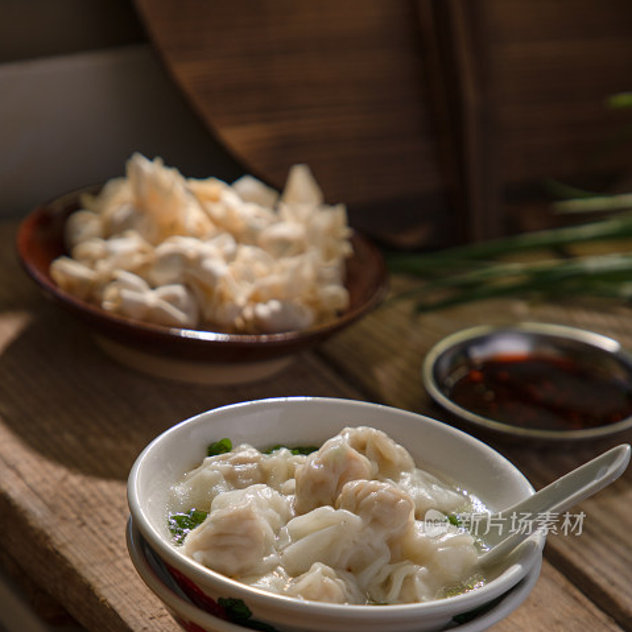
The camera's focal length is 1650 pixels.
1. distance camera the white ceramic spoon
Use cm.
The range from the camera to the white ceramic spoon is 62 centimetres.
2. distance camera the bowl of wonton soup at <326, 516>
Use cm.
The range from the camera to the bowl of wonton soup at <326, 516> is 59 centimetres.
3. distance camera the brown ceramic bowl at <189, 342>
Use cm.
The range from the camera to the brown ceramic bowl at <189, 342> is 81 centimetres.
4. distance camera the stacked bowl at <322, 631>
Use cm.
The range from the camera to the stacked bowl at <322, 631> is 58 centimetres.
